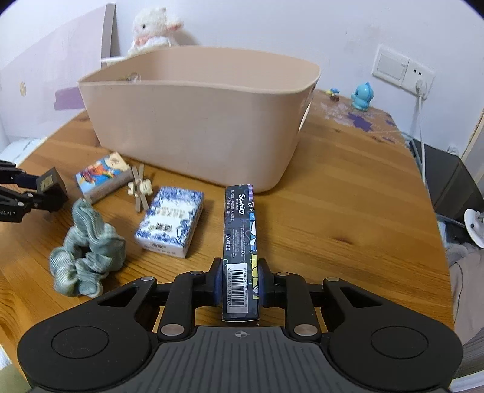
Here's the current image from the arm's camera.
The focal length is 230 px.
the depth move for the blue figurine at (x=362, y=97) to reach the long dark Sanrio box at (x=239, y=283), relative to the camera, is closer
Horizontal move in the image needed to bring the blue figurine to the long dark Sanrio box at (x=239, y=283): left.
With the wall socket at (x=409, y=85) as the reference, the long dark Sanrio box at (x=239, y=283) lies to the left in the picture.
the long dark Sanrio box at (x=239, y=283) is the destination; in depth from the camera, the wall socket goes closer
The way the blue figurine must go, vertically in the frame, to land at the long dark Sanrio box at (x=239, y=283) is down.
